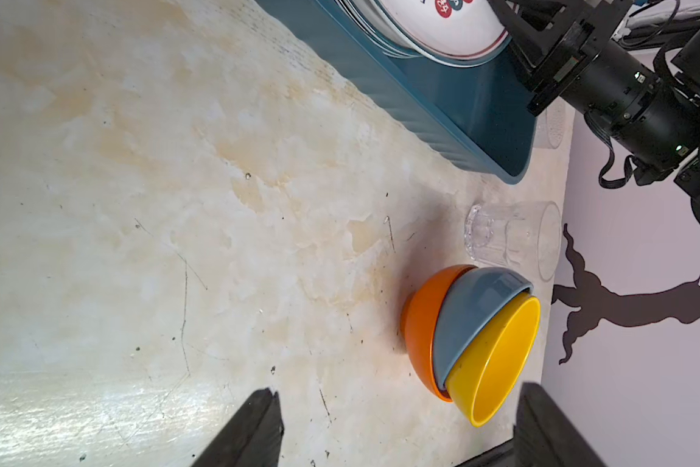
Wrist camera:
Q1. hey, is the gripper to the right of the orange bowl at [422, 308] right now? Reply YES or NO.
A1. NO

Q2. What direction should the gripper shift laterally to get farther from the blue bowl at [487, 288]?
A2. left

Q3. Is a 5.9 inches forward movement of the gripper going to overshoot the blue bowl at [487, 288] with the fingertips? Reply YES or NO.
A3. NO

